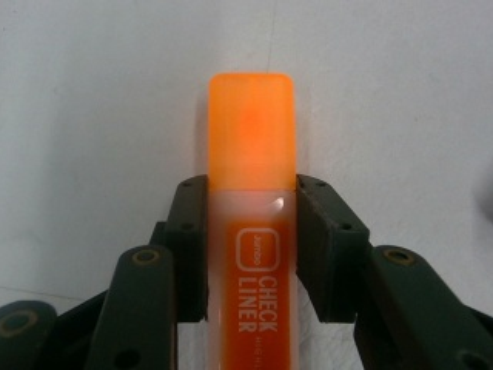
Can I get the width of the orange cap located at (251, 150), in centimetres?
About 2cm.
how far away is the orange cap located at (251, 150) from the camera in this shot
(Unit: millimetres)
About 85mm.
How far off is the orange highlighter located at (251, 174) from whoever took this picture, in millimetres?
About 84mm.
